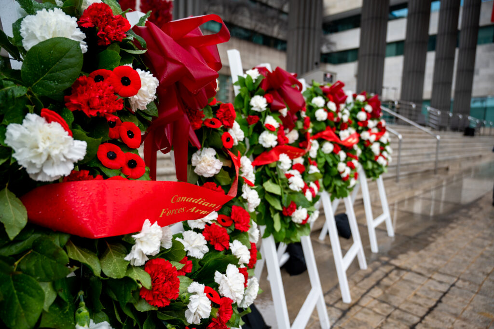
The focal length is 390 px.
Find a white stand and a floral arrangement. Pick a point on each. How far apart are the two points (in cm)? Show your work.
White stand: pixel (337, 248), depth ≈ 203.3 cm
Floral arrangement: pixel (278, 153), depth ≈ 147.8 cm
Gap across the image ≈ 59.8 cm
Depth gap = 203.3 - 147.8 = 55.5 cm
Straight-line distance = √(gap across the image² + depth gap²) = √(59.8² + 55.5²) = 81.6 cm
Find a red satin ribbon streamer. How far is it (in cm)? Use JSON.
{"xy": [180, 83], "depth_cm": 91.3}
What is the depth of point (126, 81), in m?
0.764
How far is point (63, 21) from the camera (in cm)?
69.5
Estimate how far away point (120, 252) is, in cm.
75.8
